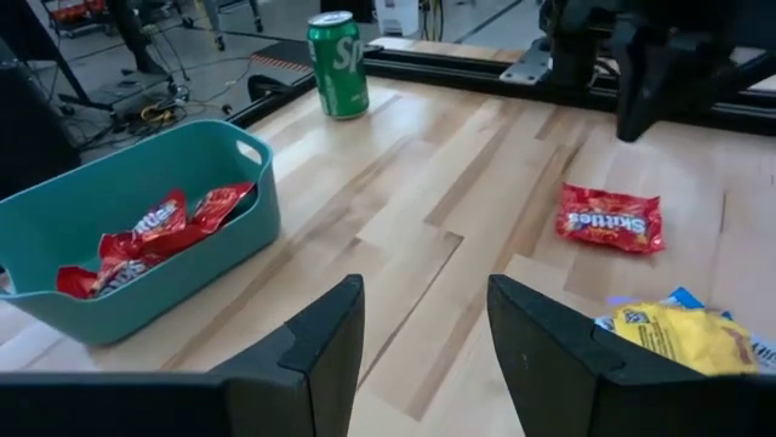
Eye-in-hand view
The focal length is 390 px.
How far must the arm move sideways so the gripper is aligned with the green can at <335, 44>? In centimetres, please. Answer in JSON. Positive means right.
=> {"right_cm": -7.8}
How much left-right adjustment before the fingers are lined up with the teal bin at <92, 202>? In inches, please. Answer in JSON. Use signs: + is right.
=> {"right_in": -11.0}
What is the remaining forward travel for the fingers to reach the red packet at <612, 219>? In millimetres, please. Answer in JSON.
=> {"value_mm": 210}
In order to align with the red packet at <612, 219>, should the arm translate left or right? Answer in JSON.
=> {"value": "right"}
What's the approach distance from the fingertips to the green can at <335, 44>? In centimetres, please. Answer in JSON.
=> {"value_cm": 41.1}
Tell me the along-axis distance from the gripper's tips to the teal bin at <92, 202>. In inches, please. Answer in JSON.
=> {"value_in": 9.4}
